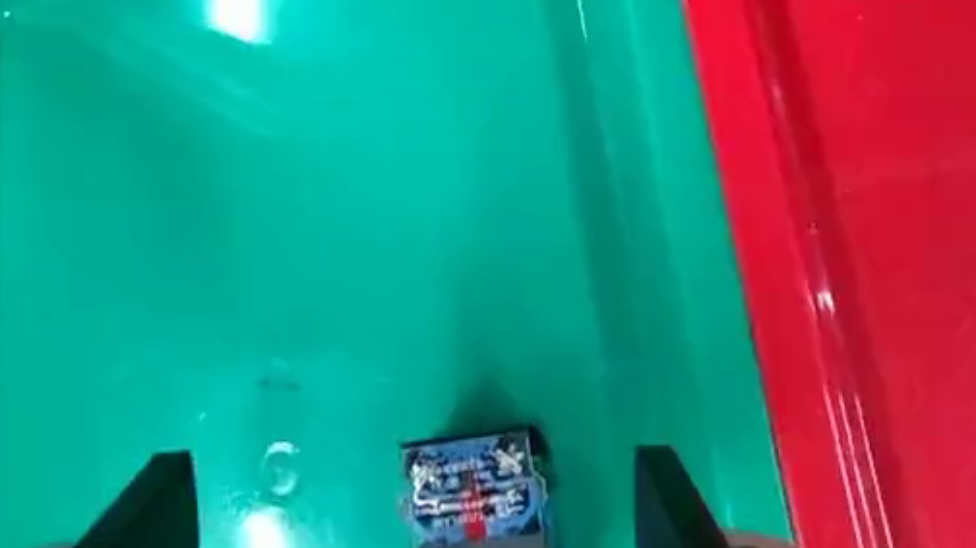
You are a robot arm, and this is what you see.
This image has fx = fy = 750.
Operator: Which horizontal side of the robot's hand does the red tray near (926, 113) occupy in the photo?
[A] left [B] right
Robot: [B]
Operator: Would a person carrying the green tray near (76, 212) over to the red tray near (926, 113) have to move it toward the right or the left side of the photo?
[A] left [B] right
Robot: [B]
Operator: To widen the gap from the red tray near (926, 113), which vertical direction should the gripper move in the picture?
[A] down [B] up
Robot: [A]
